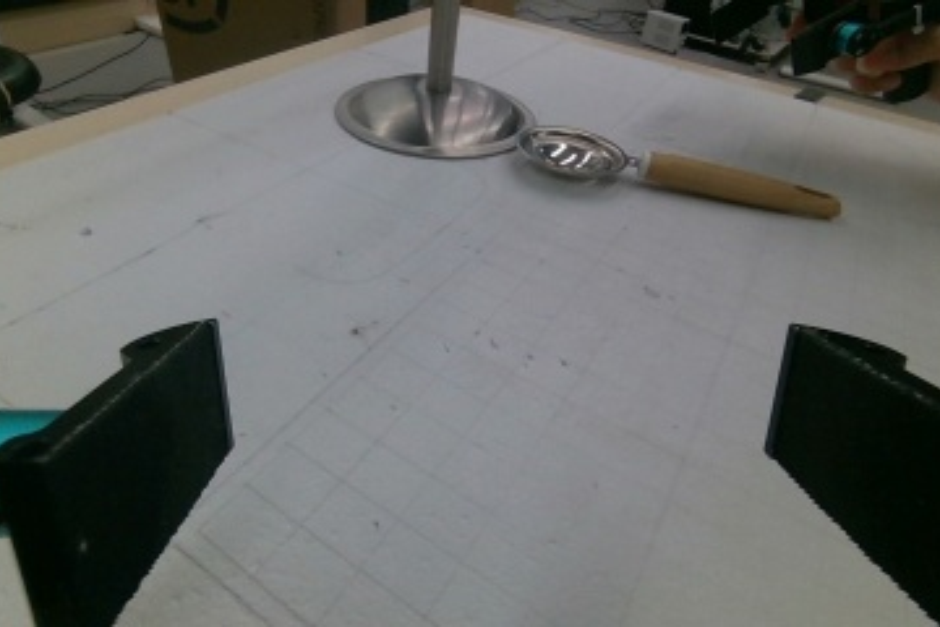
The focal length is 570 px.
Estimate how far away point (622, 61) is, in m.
0.564
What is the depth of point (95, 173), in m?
0.323
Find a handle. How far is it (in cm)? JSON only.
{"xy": [682, 173], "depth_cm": 35.1}
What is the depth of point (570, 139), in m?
0.383
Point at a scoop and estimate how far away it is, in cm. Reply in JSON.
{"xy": [565, 150], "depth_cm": 37.6}
